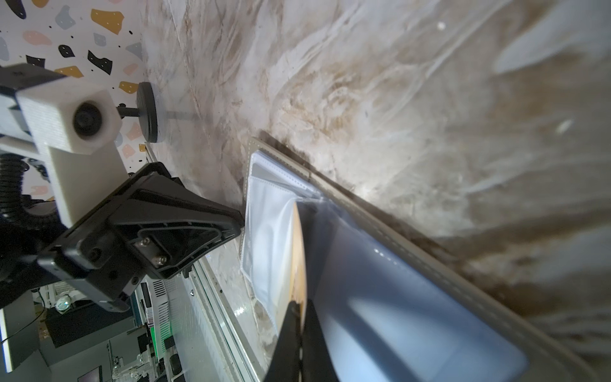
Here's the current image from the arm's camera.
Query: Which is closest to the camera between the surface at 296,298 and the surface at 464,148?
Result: The surface at 464,148
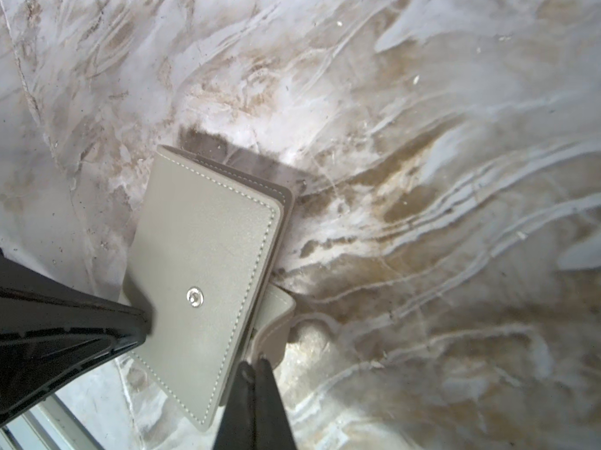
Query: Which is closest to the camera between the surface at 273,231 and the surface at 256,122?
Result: The surface at 273,231
